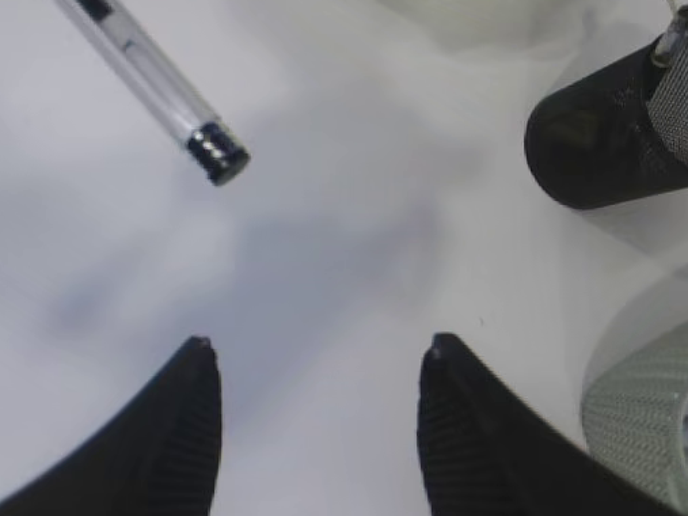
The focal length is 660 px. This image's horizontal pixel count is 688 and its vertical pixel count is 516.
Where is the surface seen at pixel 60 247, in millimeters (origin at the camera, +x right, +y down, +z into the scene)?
(-143, -5, 334)

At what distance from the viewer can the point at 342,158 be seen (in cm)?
38.4

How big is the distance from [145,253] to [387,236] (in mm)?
136

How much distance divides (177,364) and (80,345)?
255 mm

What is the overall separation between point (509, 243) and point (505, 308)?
4.0 cm

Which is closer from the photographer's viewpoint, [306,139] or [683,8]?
[683,8]

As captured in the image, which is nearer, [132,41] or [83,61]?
[132,41]

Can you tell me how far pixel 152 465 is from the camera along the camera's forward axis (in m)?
0.078

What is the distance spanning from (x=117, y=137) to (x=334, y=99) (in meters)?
0.125

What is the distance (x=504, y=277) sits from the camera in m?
0.407

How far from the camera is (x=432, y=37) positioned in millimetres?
410

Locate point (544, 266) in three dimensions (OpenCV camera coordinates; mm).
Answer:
(123, 5, 416)

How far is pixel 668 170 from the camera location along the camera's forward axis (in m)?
0.340

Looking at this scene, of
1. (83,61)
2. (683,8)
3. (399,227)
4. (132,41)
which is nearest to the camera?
(132,41)

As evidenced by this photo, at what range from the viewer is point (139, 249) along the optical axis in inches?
13.60

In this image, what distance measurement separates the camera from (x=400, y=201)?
0.392m

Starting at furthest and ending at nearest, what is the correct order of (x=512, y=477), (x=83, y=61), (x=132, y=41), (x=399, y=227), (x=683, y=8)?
(x=399, y=227)
(x=83, y=61)
(x=683, y=8)
(x=132, y=41)
(x=512, y=477)

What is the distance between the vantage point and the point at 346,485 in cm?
36.6

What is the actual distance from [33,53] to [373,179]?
7.71 inches

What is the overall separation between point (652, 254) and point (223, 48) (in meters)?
0.300

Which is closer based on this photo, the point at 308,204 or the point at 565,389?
the point at 308,204

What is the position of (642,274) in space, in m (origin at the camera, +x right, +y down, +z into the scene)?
(0.191, 0.010, 0.436)

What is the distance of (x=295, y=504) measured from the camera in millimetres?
357
